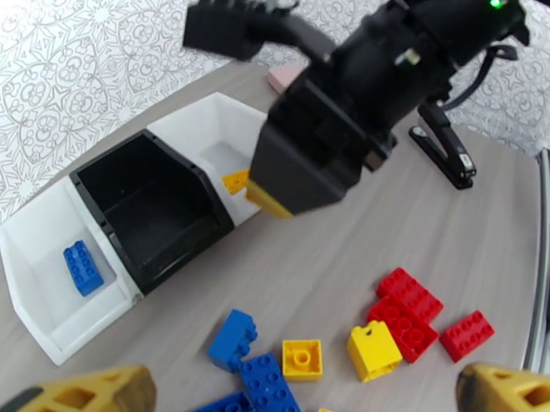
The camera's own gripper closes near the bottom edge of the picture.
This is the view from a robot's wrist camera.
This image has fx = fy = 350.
Question: Robot self-check: advance 34 centimetres in gripper direction; still short of the blue brick? (yes/no)
Answer: No

Question: Check the distance from my fingertips to the black bin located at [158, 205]. A rough figure will do. Write numbers in words.
Answer: Thirty-eight centimetres

Question: How far left or right should I steer the arm to line up with the blue brick? A rough figure will do. Write numbers in words.
Answer: Left twenty-four centimetres

